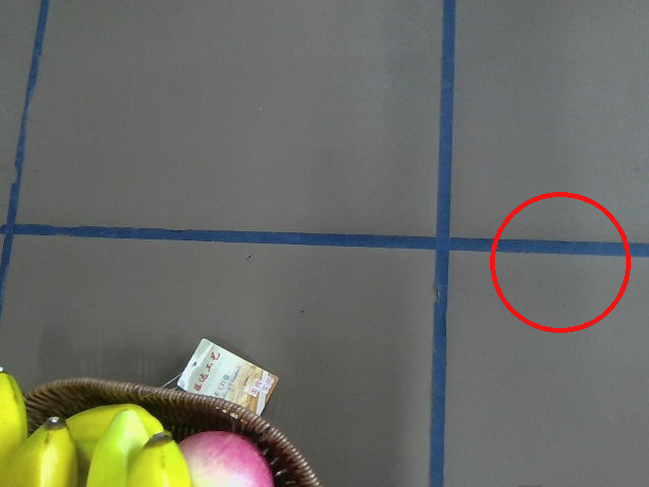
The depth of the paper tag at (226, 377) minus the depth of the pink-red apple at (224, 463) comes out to 6.7 centimeters.
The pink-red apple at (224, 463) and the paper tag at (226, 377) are 7.8 centimeters apart.
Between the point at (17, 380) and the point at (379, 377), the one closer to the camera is the point at (379, 377).
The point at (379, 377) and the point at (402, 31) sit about 28.7 centimeters from each other.
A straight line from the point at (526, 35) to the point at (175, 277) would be 35.6 centimeters long.
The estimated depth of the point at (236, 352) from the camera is 39.0 centimeters.
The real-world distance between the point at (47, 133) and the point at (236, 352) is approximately 28.5 centimeters.
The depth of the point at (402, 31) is 39.9 centimeters.
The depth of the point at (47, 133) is 45.4 centimeters.
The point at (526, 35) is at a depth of 37.9 centimeters.
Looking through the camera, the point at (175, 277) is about 40.9 centimeters away.
